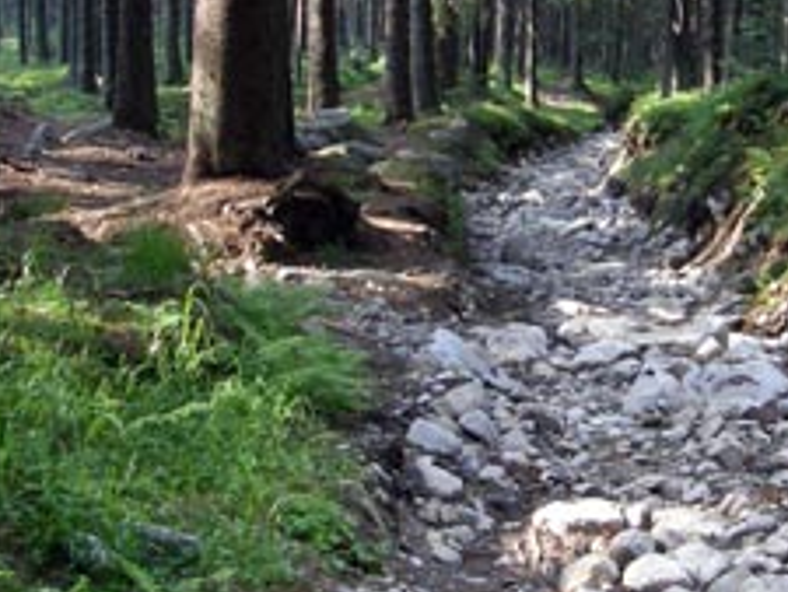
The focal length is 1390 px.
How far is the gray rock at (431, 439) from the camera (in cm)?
721.9
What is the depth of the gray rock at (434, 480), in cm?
685.7
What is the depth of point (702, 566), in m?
5.83
